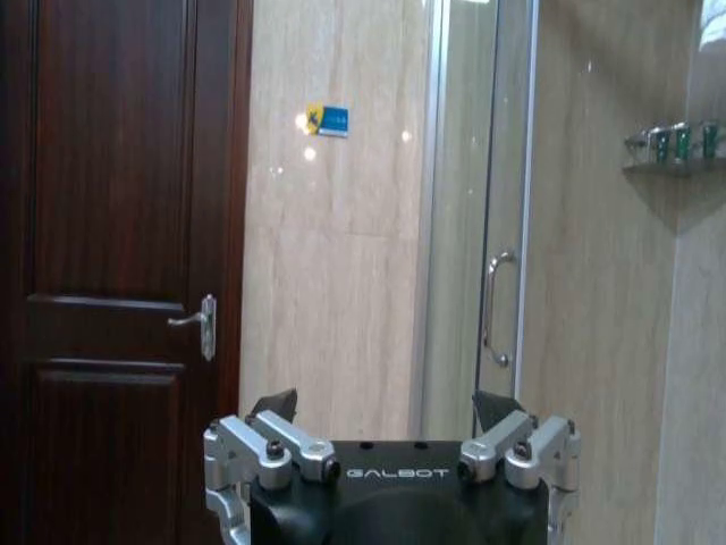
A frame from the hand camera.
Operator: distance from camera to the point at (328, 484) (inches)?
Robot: 4.9
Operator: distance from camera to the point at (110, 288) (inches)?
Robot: 42.1
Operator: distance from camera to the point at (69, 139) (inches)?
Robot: 40.9
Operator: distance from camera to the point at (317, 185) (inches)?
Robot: 40.8
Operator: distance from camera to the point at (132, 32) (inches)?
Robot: 41.5
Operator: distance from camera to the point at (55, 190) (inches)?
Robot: 40.9
